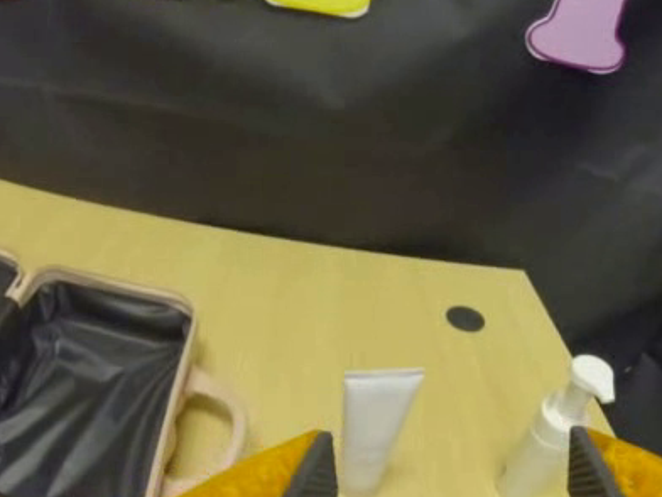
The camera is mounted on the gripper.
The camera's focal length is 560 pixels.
> Which is closest to the camera between the surface at column 320, row 365 and the tube located at column 374, row 425?
The tube located at column 374, row 425.
> What's the distance between the surface at column 357, row 239 and the surface at column 320, row 365?
About 29.8 centimeters.
> Find the depth of the surface at column 450, row 195.
About 81.5 centimeters.
> How far does the surface at column 357, row 239 lie from the point of view of this shot?
About 85.8 centimeters.
